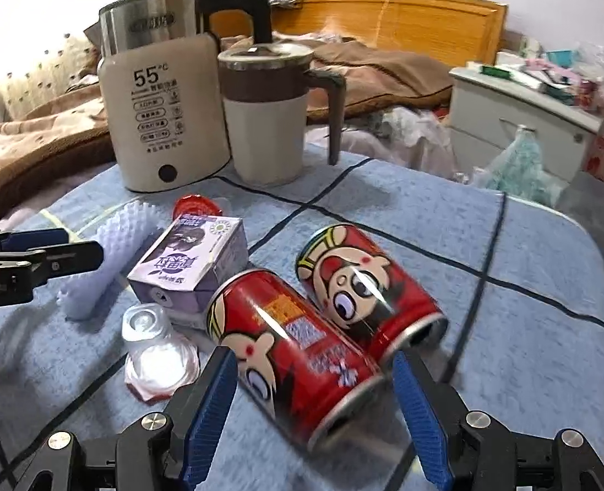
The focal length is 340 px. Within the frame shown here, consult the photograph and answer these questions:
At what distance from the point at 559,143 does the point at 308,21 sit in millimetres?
1430

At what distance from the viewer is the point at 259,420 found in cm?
15.2

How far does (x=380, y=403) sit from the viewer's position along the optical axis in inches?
6.19

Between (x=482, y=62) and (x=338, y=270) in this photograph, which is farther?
(x=482, y=62)

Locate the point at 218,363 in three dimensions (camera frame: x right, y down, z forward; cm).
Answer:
(-2.8, 3.8, 10.4)

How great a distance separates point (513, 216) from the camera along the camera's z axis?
0.292 m

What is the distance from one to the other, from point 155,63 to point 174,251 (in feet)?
0.654

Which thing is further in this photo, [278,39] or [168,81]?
[278,39]

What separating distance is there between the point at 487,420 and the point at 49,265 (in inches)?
8.21

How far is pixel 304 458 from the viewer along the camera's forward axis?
13.6 cm

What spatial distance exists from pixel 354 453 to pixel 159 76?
0.337 m

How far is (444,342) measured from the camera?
0.186m

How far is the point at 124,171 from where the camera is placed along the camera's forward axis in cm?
34.5

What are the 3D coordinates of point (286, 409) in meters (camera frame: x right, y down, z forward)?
(-0.006, 0.065, 0.124)

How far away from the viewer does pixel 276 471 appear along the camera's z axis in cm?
13.1

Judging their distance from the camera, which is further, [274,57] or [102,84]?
[102,84]

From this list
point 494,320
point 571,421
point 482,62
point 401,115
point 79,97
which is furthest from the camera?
point 79,97

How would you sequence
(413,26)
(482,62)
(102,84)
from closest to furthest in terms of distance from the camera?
(102,84) < (482,62) < (413,26)

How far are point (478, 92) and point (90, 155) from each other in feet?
2.736

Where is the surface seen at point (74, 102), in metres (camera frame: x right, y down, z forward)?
(-1.105, -0.716, 1.269)

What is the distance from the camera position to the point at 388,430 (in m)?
0.144

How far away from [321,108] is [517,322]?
2.009 ft

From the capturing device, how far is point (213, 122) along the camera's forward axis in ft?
1.140
